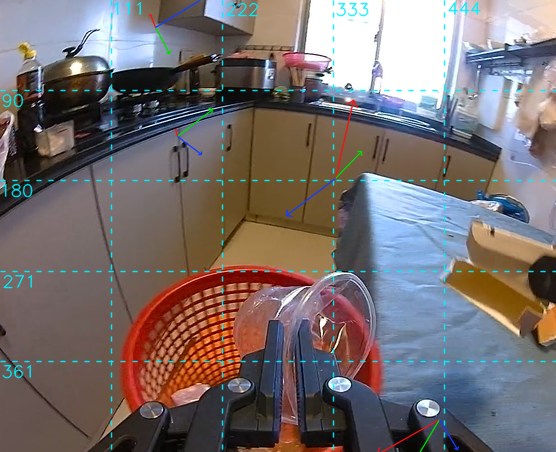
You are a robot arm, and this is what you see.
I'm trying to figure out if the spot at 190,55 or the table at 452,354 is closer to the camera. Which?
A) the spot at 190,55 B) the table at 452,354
B
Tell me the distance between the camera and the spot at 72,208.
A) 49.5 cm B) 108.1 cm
A
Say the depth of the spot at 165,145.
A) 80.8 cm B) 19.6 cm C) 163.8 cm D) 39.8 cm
A
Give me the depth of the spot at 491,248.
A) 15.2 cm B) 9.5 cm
B
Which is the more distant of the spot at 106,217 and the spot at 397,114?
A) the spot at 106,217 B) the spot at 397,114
B
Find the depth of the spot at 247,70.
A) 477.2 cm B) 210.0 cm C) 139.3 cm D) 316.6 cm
C
